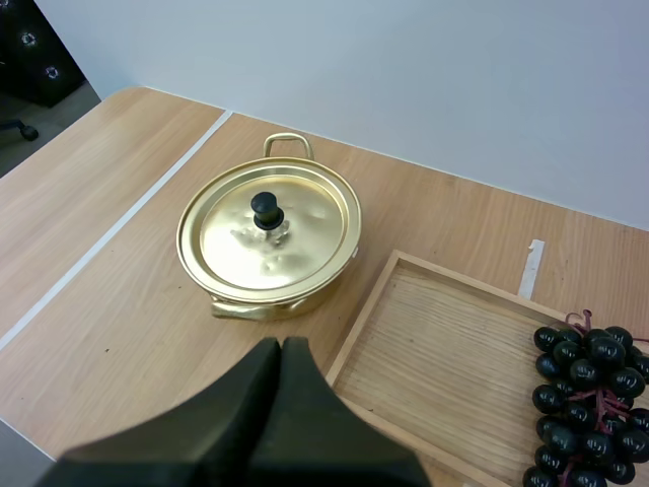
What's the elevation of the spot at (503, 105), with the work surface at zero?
10.7 cm

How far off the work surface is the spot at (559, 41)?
17.5 cm

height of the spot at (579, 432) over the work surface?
4.3 cm

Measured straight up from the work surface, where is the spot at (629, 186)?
5.0 cm

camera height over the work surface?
35.0 cm

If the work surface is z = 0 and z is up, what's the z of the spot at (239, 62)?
8.8 cm

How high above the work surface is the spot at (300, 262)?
7.1 cm

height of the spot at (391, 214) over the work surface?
0.0 cm

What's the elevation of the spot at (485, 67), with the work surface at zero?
14.2 cm

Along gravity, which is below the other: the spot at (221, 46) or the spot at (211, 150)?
the spot at (211, 150)

